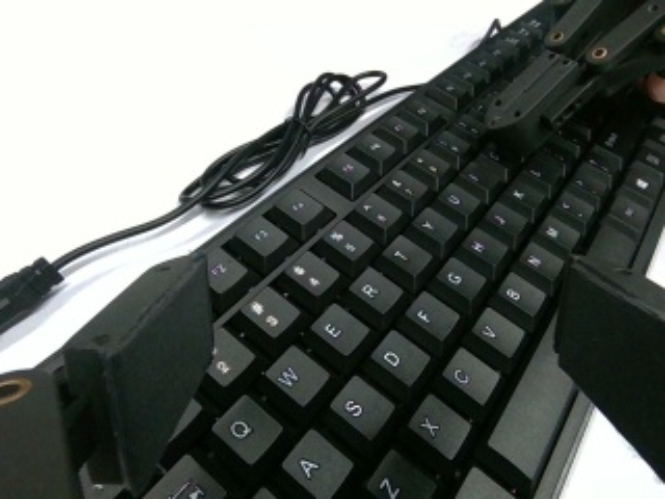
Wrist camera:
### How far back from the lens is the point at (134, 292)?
7.6 centimeters

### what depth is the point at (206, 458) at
11.4 centimeters

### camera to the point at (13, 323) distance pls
14.8 centimeters

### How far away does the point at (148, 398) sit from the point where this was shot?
6.9 centimeters

